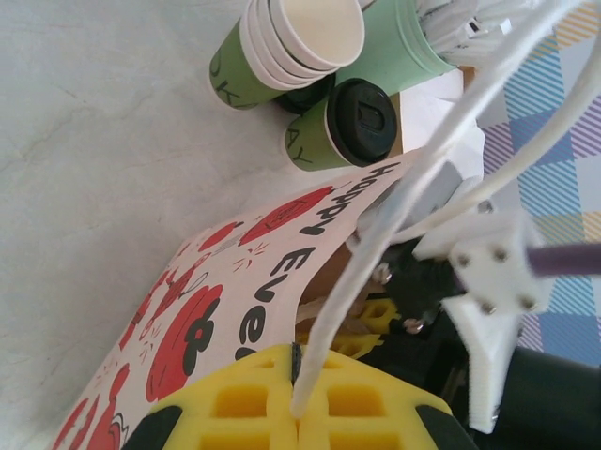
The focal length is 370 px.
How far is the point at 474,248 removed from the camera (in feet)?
0.28

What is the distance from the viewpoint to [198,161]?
0.38m

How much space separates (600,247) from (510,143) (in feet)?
2.27

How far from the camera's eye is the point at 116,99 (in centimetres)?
33.5

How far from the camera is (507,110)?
0.65 meters

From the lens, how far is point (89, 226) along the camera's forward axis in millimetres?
315

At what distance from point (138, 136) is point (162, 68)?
2.97 inches

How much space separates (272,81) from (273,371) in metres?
0.28

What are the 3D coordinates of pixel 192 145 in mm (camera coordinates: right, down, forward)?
(-105, -82, 376)

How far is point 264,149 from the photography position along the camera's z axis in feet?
1.41

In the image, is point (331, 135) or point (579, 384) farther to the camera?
point (331, 135)

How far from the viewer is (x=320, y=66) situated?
0.29 meters

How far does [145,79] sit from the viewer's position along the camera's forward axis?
1.154 ft

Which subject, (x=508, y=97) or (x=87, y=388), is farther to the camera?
(x=508, y=97)

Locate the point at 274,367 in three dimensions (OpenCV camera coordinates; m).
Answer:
(-0.004, 0.030, 0.077)

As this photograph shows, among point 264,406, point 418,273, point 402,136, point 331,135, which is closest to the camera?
point 264,406

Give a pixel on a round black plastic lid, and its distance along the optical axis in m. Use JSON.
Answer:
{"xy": [344, 127], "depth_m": 0.345}

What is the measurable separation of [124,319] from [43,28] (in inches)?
10.06
